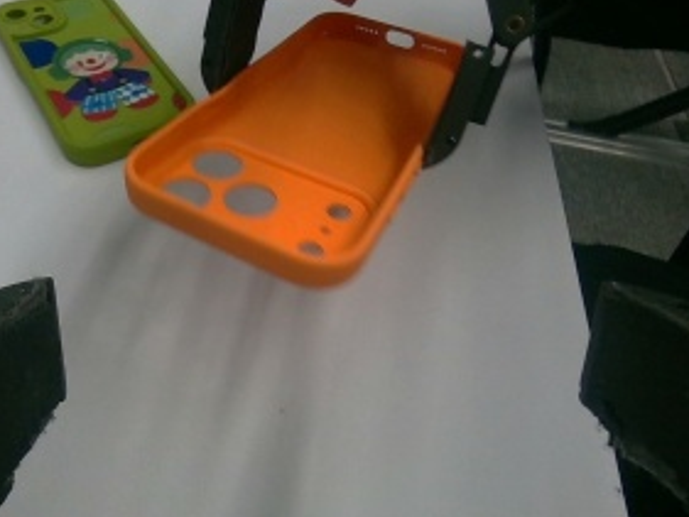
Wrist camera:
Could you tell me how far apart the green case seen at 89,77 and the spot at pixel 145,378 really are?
183 mm
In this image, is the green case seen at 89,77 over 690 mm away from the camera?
nope
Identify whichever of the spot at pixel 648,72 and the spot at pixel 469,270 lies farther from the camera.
the spot at pixel 648,72
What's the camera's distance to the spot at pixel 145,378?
201 mm
